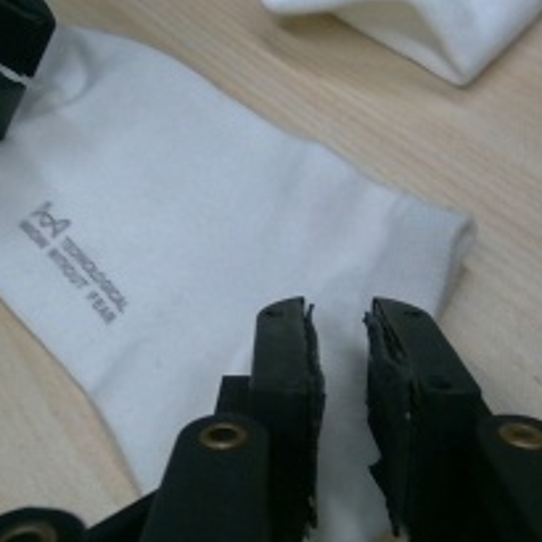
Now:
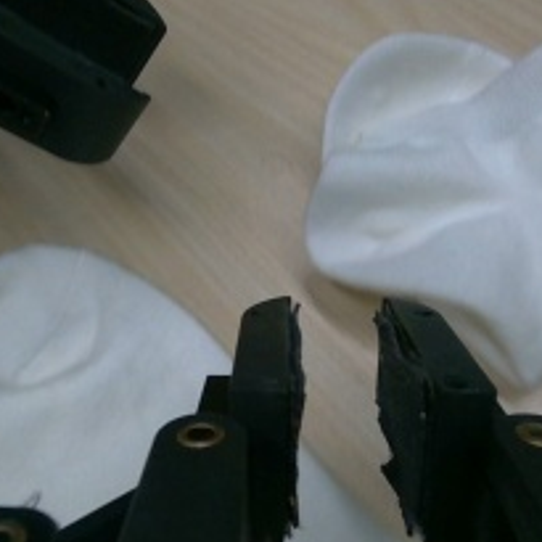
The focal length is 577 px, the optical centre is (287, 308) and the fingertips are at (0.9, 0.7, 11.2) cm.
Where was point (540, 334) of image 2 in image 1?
[473, 21]
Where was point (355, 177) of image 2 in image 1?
out of view
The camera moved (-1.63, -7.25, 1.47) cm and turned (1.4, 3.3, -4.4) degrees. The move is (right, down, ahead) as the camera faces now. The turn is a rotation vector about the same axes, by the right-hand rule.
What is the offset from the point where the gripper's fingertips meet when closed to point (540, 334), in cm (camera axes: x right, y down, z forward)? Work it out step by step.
Same point in image 1: (473, 21)
Lens distortion: small
Corrected for the turn = (473, 21) rotated by (-1.4, -3.3, 4.4) degrees = (455, 57)
Parallax in y = 57 - 334 = -277 px
Pixels from centre = 57 - 308 = -251 px
Depth = (focal length * move down - pixels from centre * move ahead) / parallax = (577 * (-7.25) - (-251) * 1.47) / (-277) = (-4183.25 - (-368.97)) / (-277) = -3814.28 / (-277) = 13.8 cm
Right of the camera = (x - centre x) * depth / focal length = (540 - 287) * 13.8 / 577 = 6.1 cm
Down from the camera = (y - centre y) * depth / focal length = (334 - 308) * 13.8 / 577 = 0.6 cm
From the fingertips = (right, down, depth) - fingertips = (6.1, 0.6, 13.8) - (0.9, 0.7, 11.2) = (5.2, -0.1, 2.6) cm
If I closed now, would that point be between the fingertips? no
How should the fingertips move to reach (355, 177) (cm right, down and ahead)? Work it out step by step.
Same point in image 1: out of view, so can't triangulate
Depth by eye: about 14.9 cm
Right of the camera = (x - centre x) * depth / focal length = (355 - 287) * 14.9 / 577 = 1.8 cm
Down from the camera = (y - centre y) * depth / focal length = (177 - 308) * 14.9 / 577 = -3.4 cm
From the fingertips = (right, down, depth) - fingertips = (1.8, -3.4, 14.9) - (0.9, 0.7, 11.2) = (0.9, -4.1, 3.7) cm
If I closed now, would that point be between the fingertips? no
